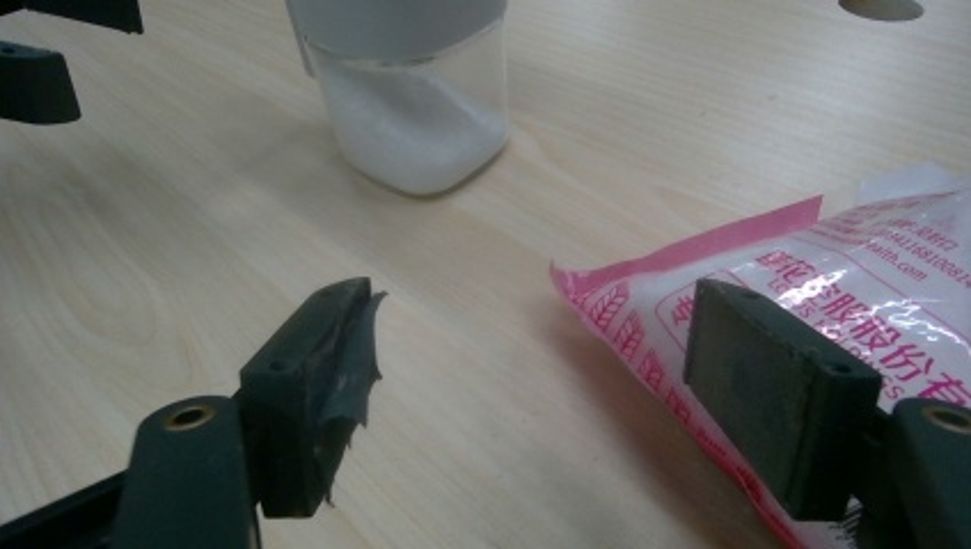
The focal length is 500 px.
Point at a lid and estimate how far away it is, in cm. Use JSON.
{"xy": [365, 28], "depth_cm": 17.1}
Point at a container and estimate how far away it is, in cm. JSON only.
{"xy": [401, 56], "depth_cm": 17.8}
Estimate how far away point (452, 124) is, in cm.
21.4
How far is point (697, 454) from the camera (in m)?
0.150
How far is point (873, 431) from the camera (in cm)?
6.5
